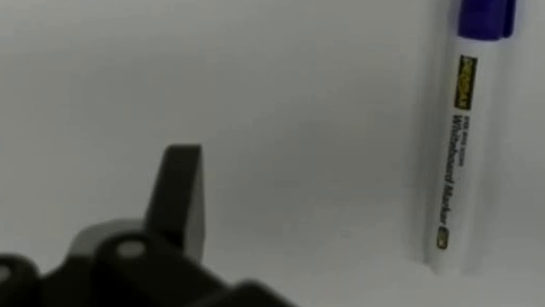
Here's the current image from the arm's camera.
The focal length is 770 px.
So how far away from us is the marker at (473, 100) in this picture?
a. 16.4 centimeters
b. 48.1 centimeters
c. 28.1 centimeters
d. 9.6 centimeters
c. 28.1 centimeters
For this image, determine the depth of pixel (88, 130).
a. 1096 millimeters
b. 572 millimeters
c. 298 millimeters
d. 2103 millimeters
c. 298 millimeters
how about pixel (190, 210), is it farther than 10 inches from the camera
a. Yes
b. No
b. No
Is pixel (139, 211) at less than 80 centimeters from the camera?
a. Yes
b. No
a. Yes
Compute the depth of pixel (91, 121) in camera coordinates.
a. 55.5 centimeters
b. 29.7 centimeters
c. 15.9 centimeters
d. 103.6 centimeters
b. 29.7 centimeters
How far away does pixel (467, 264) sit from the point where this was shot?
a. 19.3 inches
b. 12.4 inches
b. 12.4 inches
